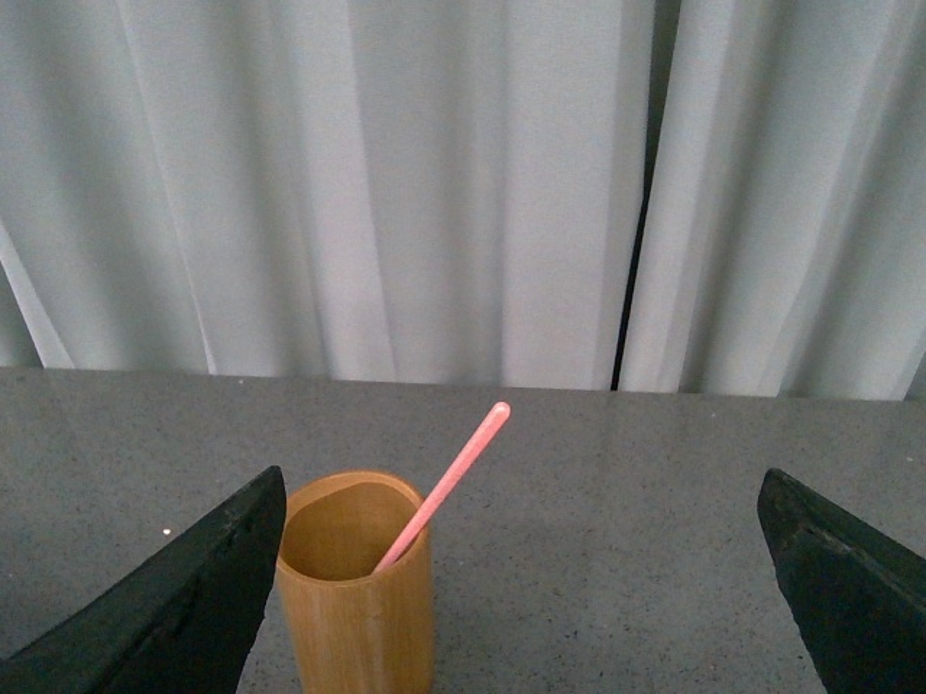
From the end effector fingertips to the cup it is 209mm.
